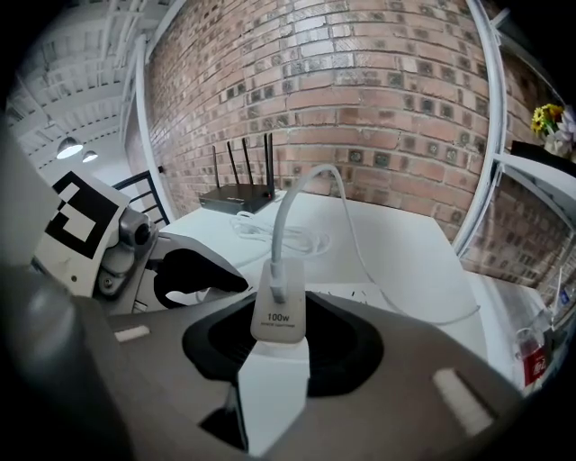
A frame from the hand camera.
what depth is the white charger at pixel [277, 318] at
(1) 0.02 m (2) 0.08 m (3) 0.04 m
2
farther from camera: point [210, 194] or point [320, 121]?
(1) point [320, 121] (2) point [210, 194]
2
Point [174, 151] closer than 0.7 m to the lens?
(1) Yes (2) No
2
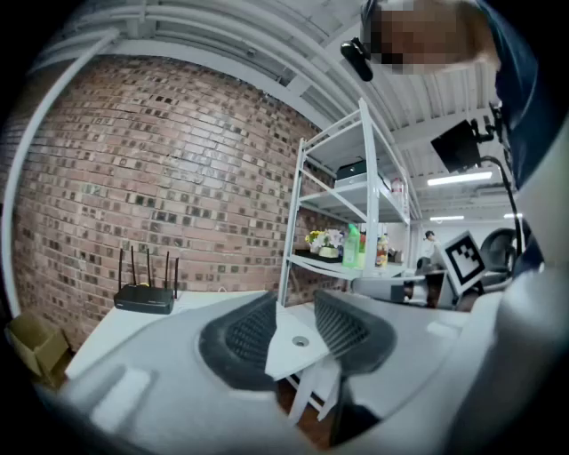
what depth is point [221, 113] at
(1) 0.68 m (2) 1.25 m (3) 0.37 m
1
farther from camera: point [408, 239] or point [228, 175]?
(1) point [408, 239] (2) point [228, 175]
1
Point [299, 292] closer than 0.4 m to the lens?
(1) No (2) Yes
1
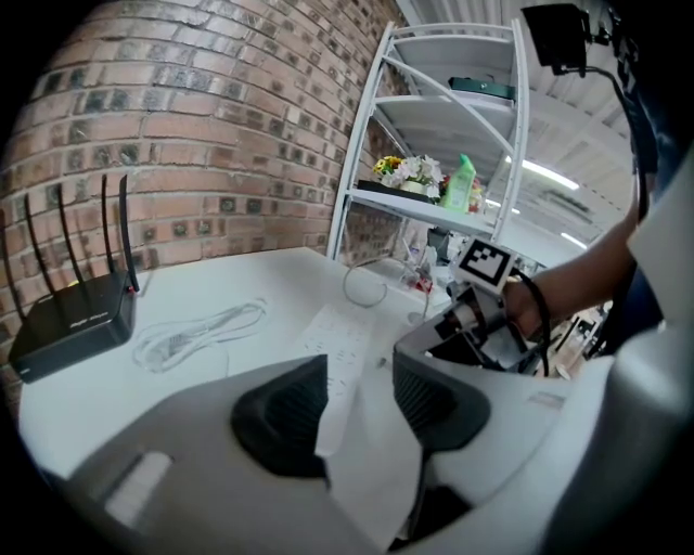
what depth is the green bottle at pixel [461, 184] at
(1) 0.46 m (2) 0.23 m (3) 0.92 m (4) 0.12 m
1
farther from camera: the strip at pixel [341, 347] or point [367, 163]?
(1) the strip at pixel [341, 347] (2) point [367, 163]
2
Point [246, 210] closer than 0.27 m to the lens?
(1) Yes (2) No
2
